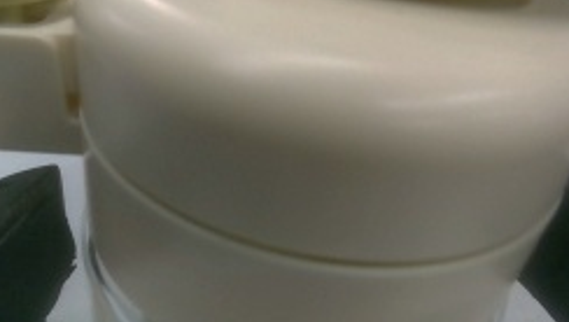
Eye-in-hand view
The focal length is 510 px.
Input: Range to the jug located at (x=332, y=108)?
Output: 0.046 metres
Input: What's the range from the camera to the spot at (x=38, y=94)?
Output: 0.067 metres
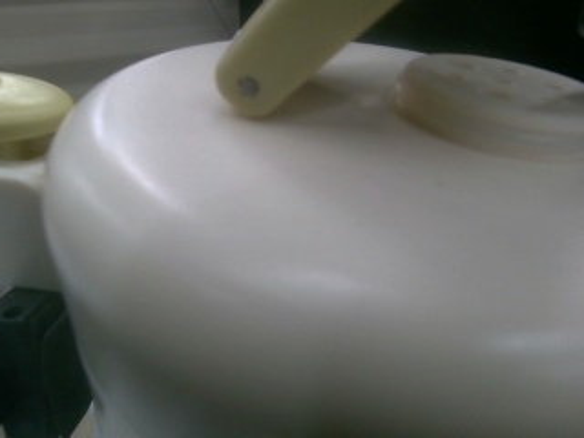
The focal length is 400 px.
Input: Range to the spot at (x=13, y=42)?
Output: 1.055 metres
Input: What's the range from the camera to the spot at (x=260, y=398)?
Output: 0.041 metres
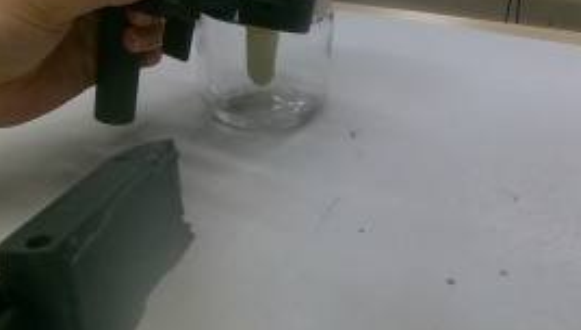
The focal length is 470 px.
Input: Range to the spot at (x=508, y=148)?
Output: 0.255 metres
Input: What's the range from the camera to the jar located at (x=263, y=72)?
Output: 0.271 metres
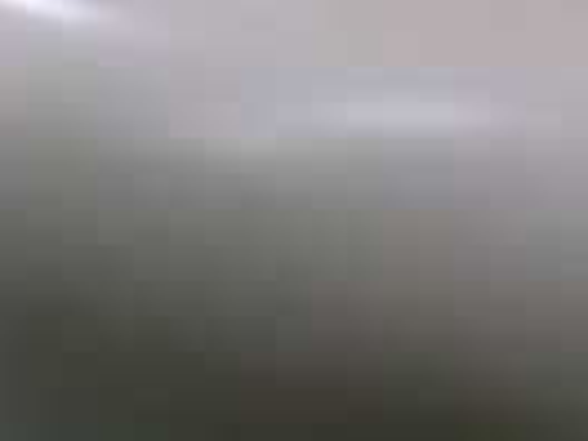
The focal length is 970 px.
Input: Range to the spot at (x=398, y=407)?
Output: 0.047 metres
Input: What's the range from the camera to the spot at (x=60, y=385)?
Output: 0.049 metres
